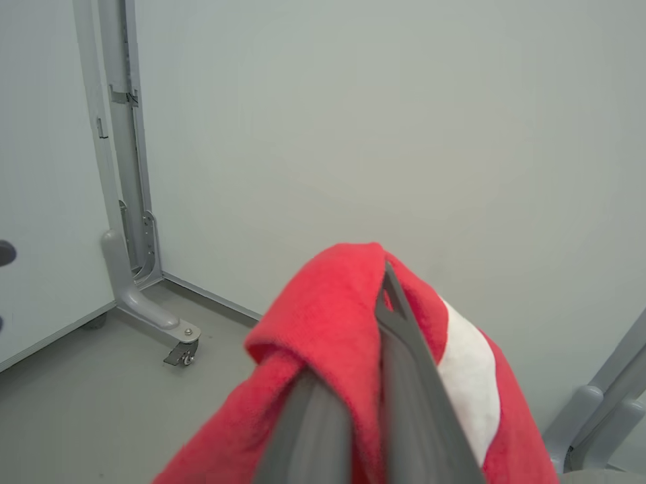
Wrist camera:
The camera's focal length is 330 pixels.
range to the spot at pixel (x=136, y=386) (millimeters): 650
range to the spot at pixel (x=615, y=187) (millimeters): 378
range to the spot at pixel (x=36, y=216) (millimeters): 540
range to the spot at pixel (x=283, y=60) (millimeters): 508
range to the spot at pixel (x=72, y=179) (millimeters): 567
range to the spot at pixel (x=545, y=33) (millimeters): 354
